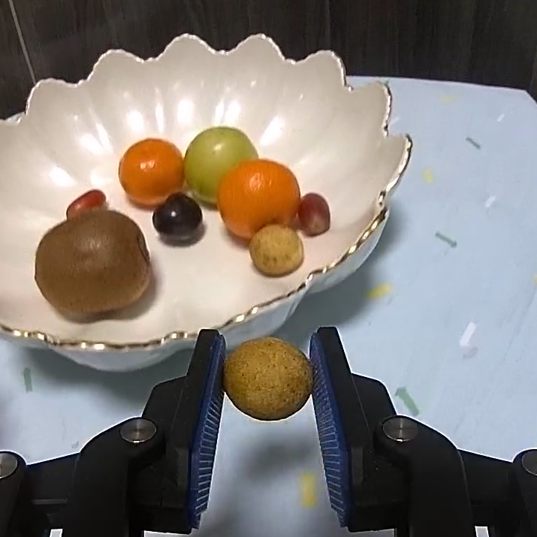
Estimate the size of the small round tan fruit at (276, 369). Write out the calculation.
Real span ≈ 2.0 cm
Edges: (238, 408), (297, 349)
Apparent span = √((297 − 238)² + (408 − 349)²) = 83 px
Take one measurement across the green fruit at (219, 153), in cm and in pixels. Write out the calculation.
Real span ≈ 4.6 cm
Edges: (190, 187), (240, 131)
Apparent span = √((240 − 190)² + (187 − 131)²) = 75 px
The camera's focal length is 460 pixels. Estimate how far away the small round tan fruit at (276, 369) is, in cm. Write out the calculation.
Depth = focal length × real span ÷ apparent span = 460 × 2.0 ÷ 83 = 11.1 cm
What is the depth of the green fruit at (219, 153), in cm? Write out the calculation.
Depth = focal length × real span ÷ apparent span = 460 × 4.6 ÷ 75 = 28.2 cm
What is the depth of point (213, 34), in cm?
59.1
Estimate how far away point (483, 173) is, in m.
0.31
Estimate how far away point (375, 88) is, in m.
0.28
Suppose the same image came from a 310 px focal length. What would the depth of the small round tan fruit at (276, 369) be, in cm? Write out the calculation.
Depth = focal length × real span ÷ apparent span = 310 × 2.0 ÷ 83 = 7.5 cm
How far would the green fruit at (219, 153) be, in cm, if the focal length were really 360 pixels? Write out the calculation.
Depth = focal length × real span ÷ apparent span = 360 × 4.6 ÷ 75 = 22.1 cm
